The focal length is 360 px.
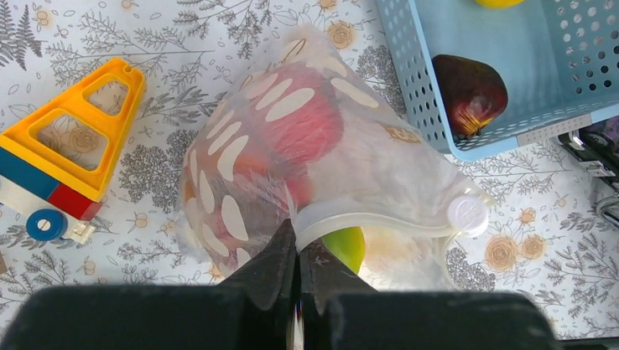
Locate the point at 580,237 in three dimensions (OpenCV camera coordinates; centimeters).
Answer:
(32.9, 7.6, 43.7)

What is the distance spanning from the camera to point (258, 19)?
0.373 metres

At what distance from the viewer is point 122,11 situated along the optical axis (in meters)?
0.353

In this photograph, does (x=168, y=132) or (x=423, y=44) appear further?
(x=168, y=132)

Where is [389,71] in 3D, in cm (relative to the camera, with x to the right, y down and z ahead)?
(8.7, -11.3, 39.6)

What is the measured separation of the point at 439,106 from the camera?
315mm

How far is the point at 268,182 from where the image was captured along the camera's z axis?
15.2cm

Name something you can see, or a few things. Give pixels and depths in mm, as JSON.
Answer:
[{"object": "yellow toy vehicle", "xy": [64, 145], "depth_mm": 347}]

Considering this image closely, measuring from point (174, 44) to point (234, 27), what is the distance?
0.062 m

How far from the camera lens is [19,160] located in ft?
1.000

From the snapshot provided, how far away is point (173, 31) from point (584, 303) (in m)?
0.568

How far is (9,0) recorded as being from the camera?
1.110 ft

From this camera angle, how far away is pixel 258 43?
0.374 meters

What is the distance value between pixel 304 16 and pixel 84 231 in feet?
0.990

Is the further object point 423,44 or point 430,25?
point 430,25

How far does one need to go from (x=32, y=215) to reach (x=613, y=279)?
63.3 cm

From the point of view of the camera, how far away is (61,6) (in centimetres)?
34.5

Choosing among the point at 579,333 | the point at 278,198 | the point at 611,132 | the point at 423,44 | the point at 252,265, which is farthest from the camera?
the point at 579,333
